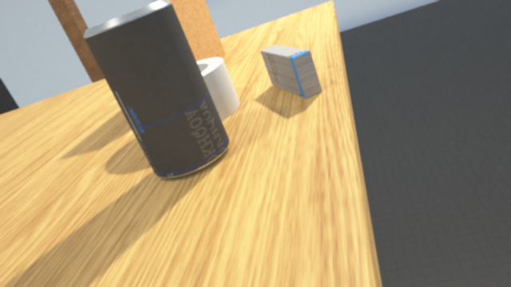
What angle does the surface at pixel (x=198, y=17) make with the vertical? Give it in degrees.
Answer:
0°
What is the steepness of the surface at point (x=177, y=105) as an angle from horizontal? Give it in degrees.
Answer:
90°
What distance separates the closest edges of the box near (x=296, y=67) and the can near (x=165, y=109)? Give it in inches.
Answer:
3 in
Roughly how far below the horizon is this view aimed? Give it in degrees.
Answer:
23°
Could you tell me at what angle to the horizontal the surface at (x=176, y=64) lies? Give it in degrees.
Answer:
90°
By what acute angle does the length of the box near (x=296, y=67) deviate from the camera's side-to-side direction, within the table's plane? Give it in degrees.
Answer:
70°
